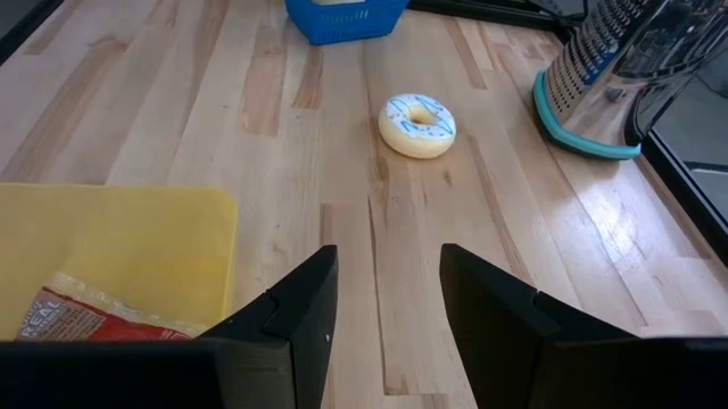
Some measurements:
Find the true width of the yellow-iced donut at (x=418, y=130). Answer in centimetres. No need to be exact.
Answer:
approx. 8 centimetres
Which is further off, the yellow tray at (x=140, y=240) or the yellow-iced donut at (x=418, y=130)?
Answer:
the yellow-iced donut
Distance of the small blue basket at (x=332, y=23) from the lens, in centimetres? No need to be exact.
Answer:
approx. 47 centimetres
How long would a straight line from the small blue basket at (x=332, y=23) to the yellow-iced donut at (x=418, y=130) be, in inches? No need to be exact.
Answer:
approx. 8 inches
